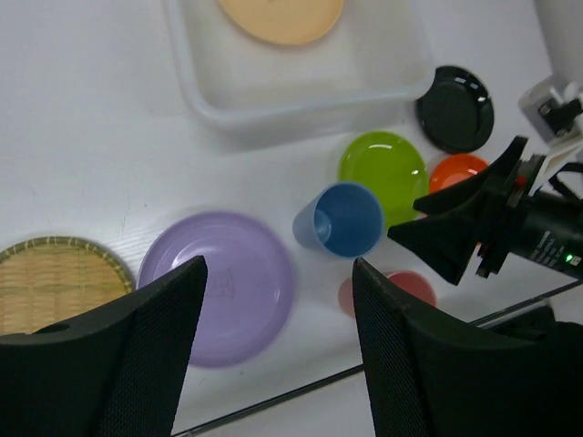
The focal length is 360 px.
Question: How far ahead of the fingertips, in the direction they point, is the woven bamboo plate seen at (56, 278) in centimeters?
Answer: 13.0

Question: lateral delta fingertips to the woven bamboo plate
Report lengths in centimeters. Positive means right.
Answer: -27.4

